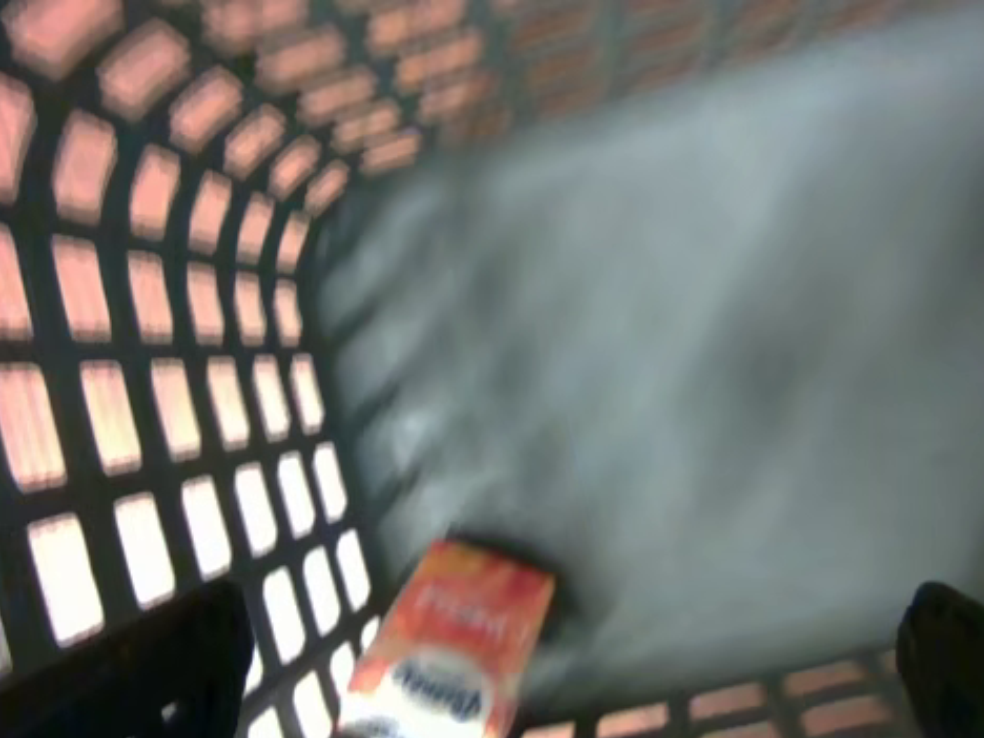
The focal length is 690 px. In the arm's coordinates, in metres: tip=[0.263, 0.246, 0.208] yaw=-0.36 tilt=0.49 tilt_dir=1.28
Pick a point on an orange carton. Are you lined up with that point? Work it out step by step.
Orange carton: pixel (432, 694)
Spot straight below the gripper: (585, 474)
Error right in the picture ≈ -0.048 m
Error up in the picture ≈ -0.064 m
Picture right, in the arm's axes = (cos(yaw), sin(yaw)) = (cos(-0.36), sin(-0.36)) = (0.936, -0.352)
Picture up, in the arm's axes = (-sin(yaw), cos(yaw)) = (0.352, 0.936)
Move = error right × picture right + error up × picture up = -0.048 × (0.936, -0.352) + (-0.064) × (0.352, 0.936) = (-0.067, -0.043) m
Goal = tip + move = (0.263, 0.246) + (-0.067, -0.043) = (0.196, 0.203) m
Distance to move = √((-0.067)² + (-0.043)²) = 0.080 m
Lined up (within 0.02 m)? 0.080 ≥ 0.02, so no
